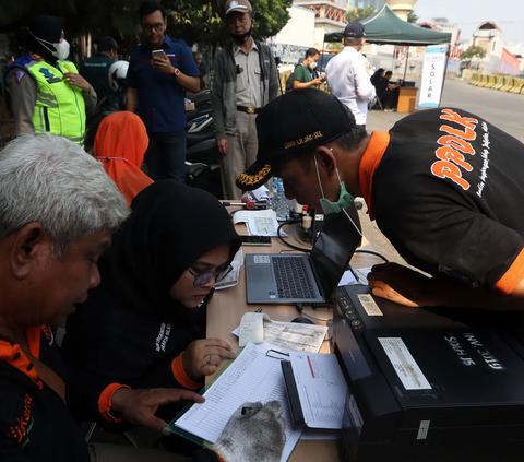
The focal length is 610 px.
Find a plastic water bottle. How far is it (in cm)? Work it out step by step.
Pixel: (282, 202)
Endpoints: (280, 178), (283, 220)
Span in the image = √((283 − 280)² + (220 − 178)²) = 42 px
Physical span ≈ 16.6 cm
Distance = focal length × physical span ÷ span in the image = 610 × 16.6 ÷ 42 = 241.1 cm
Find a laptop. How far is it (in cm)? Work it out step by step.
Pixel: (305, 267)
Endpoints: (248, 299), (361, 234)
Span in the image = √((361 − 248)² + (299 − 234)²) = 130 px
Physical span ≈ 37.7 cm
Distance = focal length × physical span ÷ span in the image = 610 × 37.7 ÷ 130 = 176.9 cm
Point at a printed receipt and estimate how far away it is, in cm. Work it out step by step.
Pixel: (280, 333)
Endpoints: (234, 330), (323, 340)
Span in the image = √((323 − 234)² + (340 − 330)²) = 90 px
Physical span ≈ 22.3 cm
Distance = focal length × physical span ÷ span in the image = 610 × 22.3 ÷ 90 = 151.1 cm
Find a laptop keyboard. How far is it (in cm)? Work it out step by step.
Pixel: (293, 277)
Endpoints: (277, 257), (306, 297)
Span in the image = √((306 − 277)² + (297 − 257)²) = 49 px
Physical span ≈ 14.5 cm
Distance = focal length × physical span ÷ span in the image = 610 × 14.5 ÷ 49 = 180.5 cm
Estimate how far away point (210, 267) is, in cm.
153.1
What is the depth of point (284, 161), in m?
1.487
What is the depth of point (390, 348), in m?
1.208
